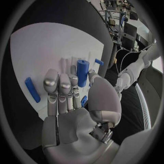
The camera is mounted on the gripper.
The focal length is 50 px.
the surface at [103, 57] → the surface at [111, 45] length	29.6 centimeters
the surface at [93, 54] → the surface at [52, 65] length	17.2 centimeters
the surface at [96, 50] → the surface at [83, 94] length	22.0 centimeters
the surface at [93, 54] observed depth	18.9 centimeters
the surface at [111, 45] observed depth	40.2 centimeters
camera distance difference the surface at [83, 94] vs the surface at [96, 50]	9.3 centimeters
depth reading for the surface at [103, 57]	30.1 centimeters
